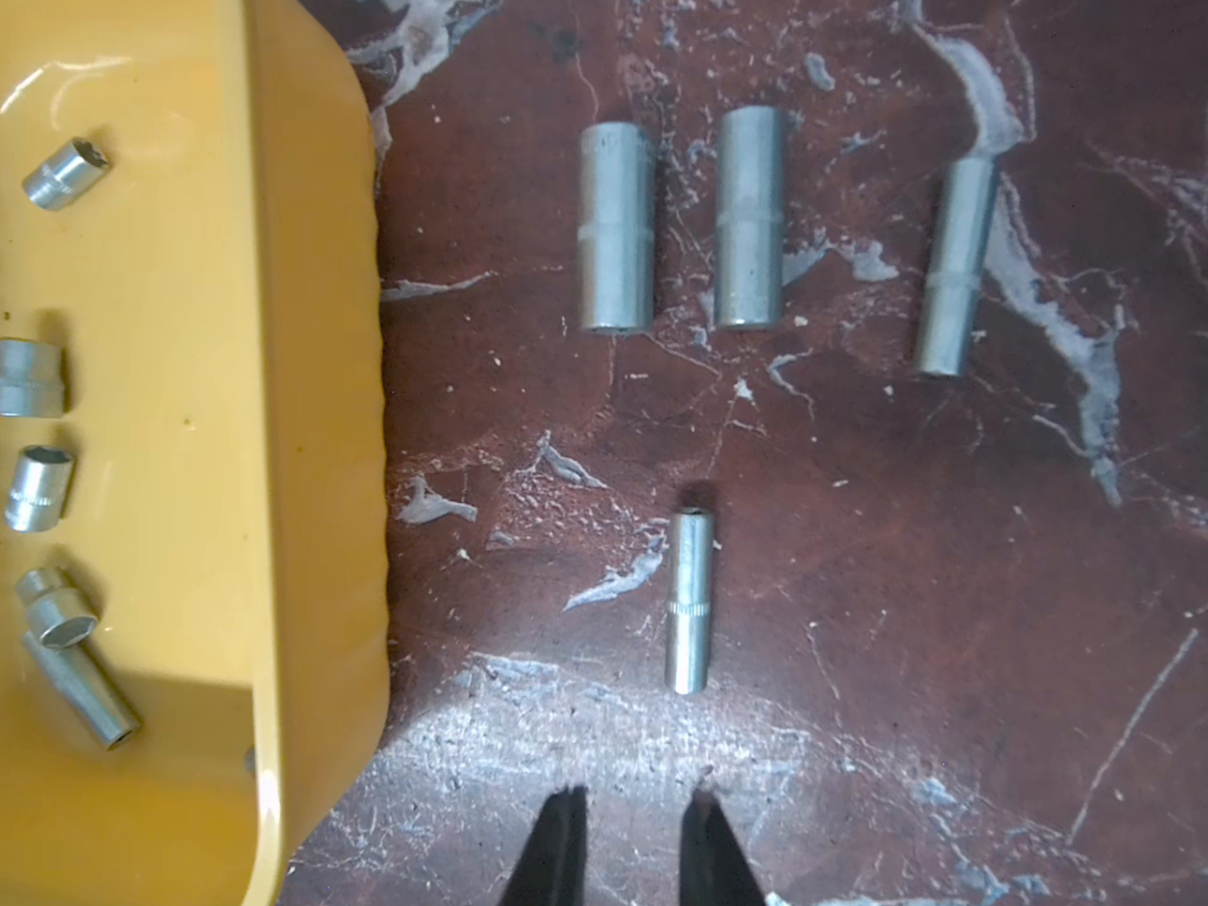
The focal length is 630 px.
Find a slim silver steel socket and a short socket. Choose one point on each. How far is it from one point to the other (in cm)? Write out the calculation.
Slim silver steel socket: at (694, 526), depth ≈ 17.0 cm
Short socket: at (57, 616), depth ≈ 20.8 cm
Offset across the image ≈ 20.8 cm
Depth offset = 20.8 − 17.0 = 3.8 cm
Total distance = √(offset across the image² + depth offset²) = √(20.8² + 3.8²) = 21.1 cm
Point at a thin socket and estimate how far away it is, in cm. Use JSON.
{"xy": [750, 139], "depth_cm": 15.2}
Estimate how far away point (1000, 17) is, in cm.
15.2
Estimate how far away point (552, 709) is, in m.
0.193
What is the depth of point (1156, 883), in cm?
16.4
